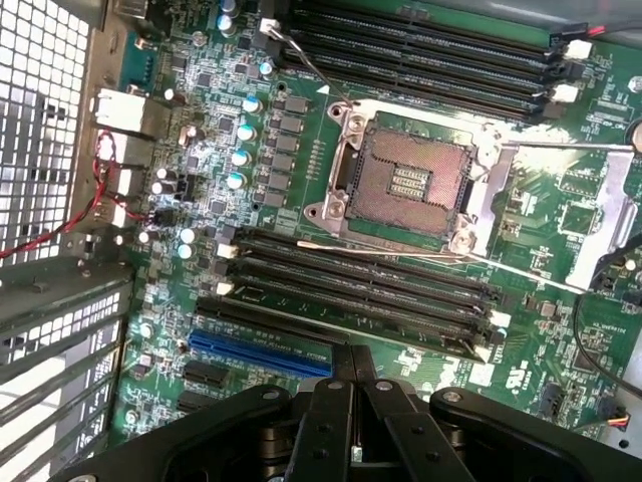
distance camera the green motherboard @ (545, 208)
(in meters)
Roughly 0.209 meters.
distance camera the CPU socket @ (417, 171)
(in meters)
Roughly 0.211 meters.
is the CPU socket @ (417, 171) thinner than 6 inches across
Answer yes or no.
Yes.
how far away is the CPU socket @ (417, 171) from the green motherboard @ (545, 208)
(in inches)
Around 2.8 inches, point to point.
